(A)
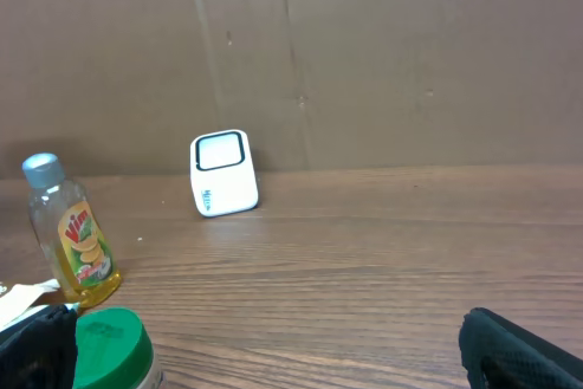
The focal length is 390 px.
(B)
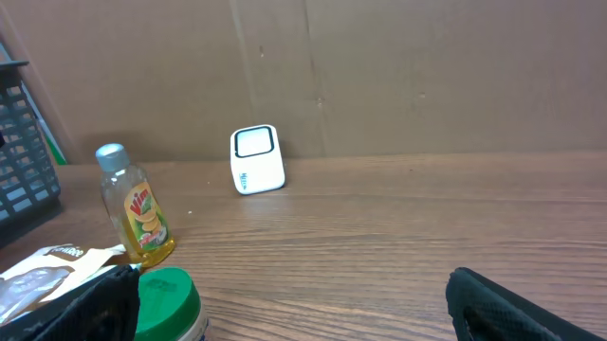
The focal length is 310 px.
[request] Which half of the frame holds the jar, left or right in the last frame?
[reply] Left
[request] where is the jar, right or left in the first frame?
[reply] Left
